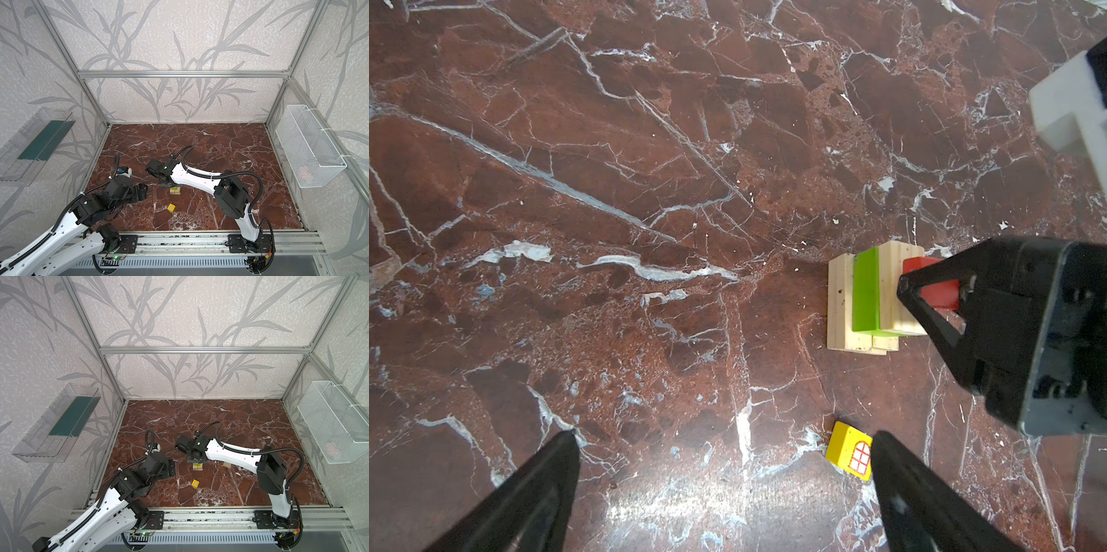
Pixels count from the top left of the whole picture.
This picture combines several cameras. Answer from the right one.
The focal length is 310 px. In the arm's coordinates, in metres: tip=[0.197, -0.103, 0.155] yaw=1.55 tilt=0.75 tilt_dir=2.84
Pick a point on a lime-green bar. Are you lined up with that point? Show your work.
Lime-green bar: at (866, 297)
Where the gripper would land if lowered vertically: (674, 396)
Offset right in the image ≈ 0.140 m
Offset up in the image ≈ 0.069 m
Image right, in the arm's axes = (cos(yaw), sin(yaw)) = (cos(1.55), sin(1.55)) = (0.021, 1.000)
Image up, in the arm's axes = (-sin(yaw), cos(yaw)) = (-1.000, 0.021)
Move = offset right × image right + offset up × image up = 0.140 × (0.021, 1.000) + 0.069 × (-1.000, 0.021) = (-0.066, 0.141) m
Target = tip + move = (0.197, -0.103) + (-0.066, 0.141) = (0.131, 0.038) m
Length of the move = √((-0.066)² + 0.141²) = 0.156 m
Lined up (within 0.02 m)? 0.156 ≥ 0.02, so no
